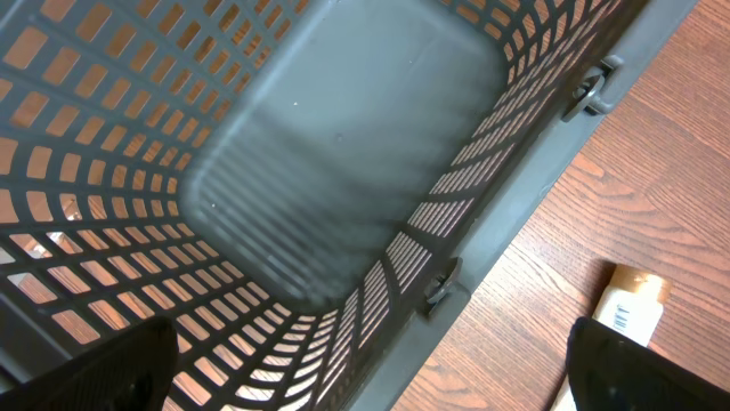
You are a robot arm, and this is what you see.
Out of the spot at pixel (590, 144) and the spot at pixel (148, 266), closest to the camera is the spot at pixel (148, 266).
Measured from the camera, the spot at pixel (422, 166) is 0.406 m away.
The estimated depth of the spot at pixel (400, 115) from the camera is 0.412 m.
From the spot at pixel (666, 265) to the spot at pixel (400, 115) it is 0.333 m.
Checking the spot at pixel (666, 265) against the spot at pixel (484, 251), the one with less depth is the spot at pixel (484, 251).
